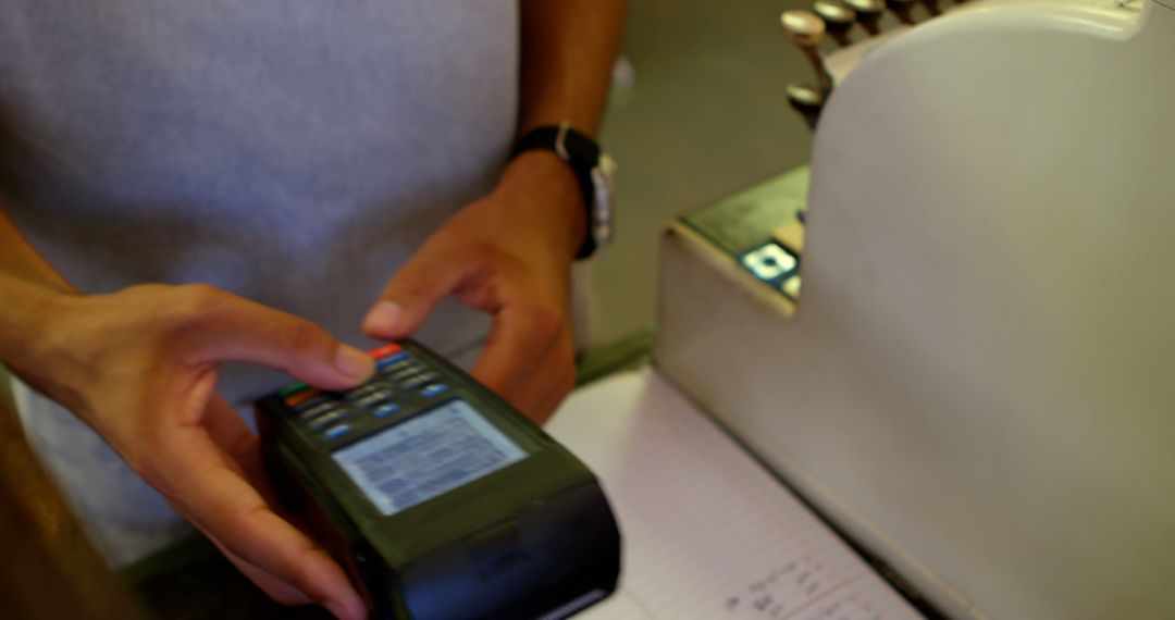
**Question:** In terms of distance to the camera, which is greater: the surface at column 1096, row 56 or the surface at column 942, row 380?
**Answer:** surface at column 942, row 380

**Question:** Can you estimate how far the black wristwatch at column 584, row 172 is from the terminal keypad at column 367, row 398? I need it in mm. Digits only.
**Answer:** 220

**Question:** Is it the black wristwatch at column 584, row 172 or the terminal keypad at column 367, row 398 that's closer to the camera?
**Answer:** terminal keypad

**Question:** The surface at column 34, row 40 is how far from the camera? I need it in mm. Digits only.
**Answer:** 633

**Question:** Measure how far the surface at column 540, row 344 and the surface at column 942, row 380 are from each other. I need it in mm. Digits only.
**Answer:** 173

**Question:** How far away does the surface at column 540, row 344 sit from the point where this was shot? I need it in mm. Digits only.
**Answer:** 672

